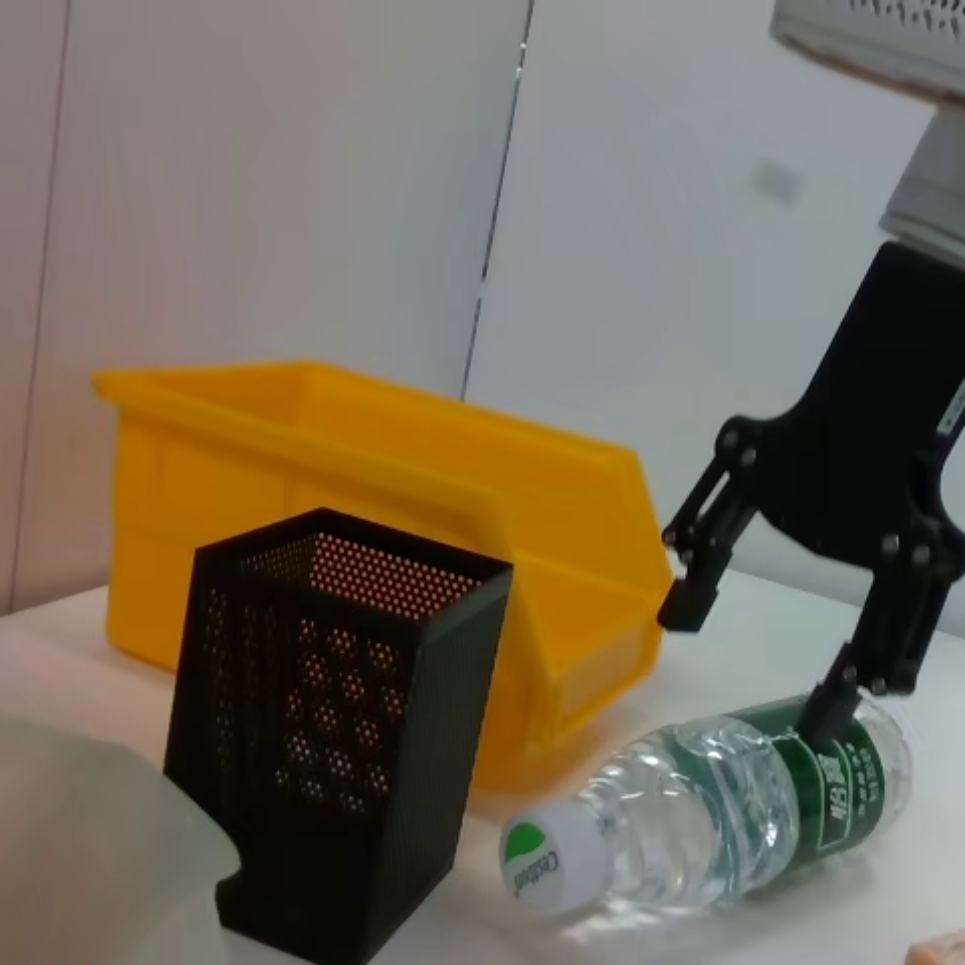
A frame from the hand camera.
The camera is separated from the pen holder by 33.4 cm.
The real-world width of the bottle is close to 5.8 cm.
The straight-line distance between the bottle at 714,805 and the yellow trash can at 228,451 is 22.9 cm.
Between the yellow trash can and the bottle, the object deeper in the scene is the yellow trash can.
